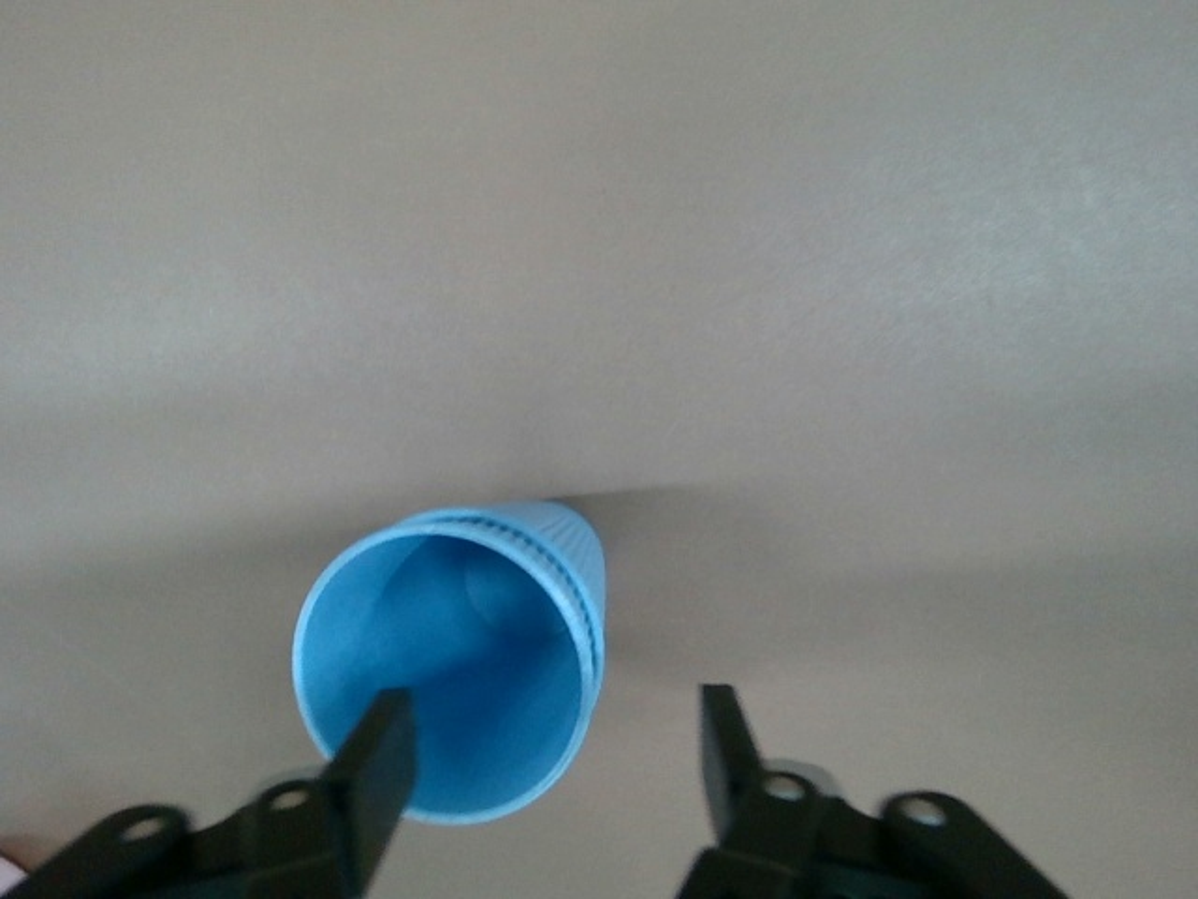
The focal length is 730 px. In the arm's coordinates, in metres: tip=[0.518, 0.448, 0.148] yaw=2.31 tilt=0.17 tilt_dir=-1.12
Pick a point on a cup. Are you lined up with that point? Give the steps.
Cup: at (463, 607)
Where the gripper would land: (576, 676)
Gap right in the picture ≈ -0.063 m
Gap up in the picture ≈ -0.010 m, ignoring height (the point only appears above the landing spot because of the viewpoint)
Picture right, in the arm's axes = (cos(yaw), sin(yaw)) = (cos(2.31), sin(2.31)) = (-0.674, 0.739)
Picture up, in the arm's axes = (-sin(yaw), cos(yaw)) = (-0.739, -0.674)
Move = gap right × picture right + gap up × picture up = -0.063 × (-0.674, 0.739) + (-0.010) × (-0.739, -0.674) = (0.050, -0.040) m
Target = tip + move = (0.518, 0.448) + (0.050, -0.040) = (0.568, 0.408) m
Distance to move = √(0.050² + (-0.040)²) = 0.064 m
Lined up (within 0.02 m)? 0.064 ≥ 0.02, so no
